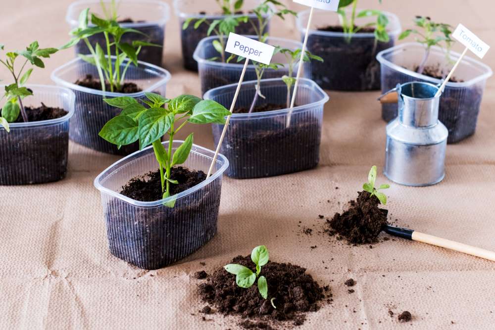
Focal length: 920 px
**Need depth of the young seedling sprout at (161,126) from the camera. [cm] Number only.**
76.6

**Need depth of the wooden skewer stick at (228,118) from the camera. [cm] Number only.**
82.6

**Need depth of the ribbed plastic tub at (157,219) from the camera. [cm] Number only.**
79.8

